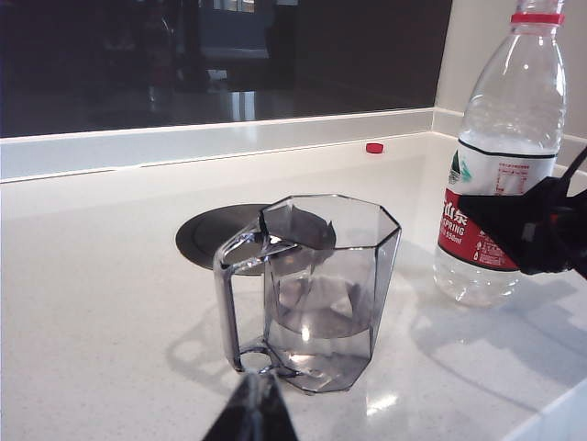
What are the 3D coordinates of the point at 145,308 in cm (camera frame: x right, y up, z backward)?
(-12.2, -6.8, -32.7)

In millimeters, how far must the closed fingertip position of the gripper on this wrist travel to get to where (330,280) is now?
133

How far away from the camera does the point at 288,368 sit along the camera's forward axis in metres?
0.26

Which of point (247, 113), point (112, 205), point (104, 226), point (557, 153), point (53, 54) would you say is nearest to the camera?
point (557, 153)

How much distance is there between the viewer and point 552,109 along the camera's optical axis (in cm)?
26.5

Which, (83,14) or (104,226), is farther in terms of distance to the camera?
(83,14)

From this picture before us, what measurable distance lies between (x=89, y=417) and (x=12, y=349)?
91 mm

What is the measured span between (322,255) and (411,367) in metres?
0.12

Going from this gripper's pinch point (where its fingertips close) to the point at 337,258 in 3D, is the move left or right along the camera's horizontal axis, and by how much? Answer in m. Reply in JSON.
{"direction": "right", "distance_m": 0.028}

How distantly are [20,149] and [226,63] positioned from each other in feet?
1.07

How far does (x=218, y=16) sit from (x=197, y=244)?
415 mm

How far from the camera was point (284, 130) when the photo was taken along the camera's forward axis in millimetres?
775

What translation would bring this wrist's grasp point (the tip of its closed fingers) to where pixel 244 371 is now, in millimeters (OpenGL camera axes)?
(-27, -58, -173)

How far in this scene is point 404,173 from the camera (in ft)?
2.26

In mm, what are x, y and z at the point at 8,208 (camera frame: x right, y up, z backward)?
(-344, 16, -491)

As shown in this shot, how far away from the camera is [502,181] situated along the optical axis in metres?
0.29

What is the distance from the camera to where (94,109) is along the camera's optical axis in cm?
61.3

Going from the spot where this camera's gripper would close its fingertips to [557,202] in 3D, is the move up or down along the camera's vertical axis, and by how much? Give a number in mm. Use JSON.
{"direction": "up", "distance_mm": 50}

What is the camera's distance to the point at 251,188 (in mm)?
587

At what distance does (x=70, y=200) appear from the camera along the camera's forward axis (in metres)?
0.52

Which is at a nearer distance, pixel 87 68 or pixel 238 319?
pixel 238 319

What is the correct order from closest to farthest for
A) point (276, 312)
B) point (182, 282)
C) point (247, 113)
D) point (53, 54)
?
point (276, 312), point (182, 282), point (53, 54), point (247, 113)

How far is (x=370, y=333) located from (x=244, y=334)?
9.5 cm

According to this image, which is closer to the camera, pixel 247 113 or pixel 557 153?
pixel 557 153

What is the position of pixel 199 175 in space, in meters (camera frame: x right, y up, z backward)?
(-0.154, 0.069, -0.628)

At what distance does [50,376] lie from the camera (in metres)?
0.26

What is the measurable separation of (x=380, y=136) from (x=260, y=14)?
1.178 ft
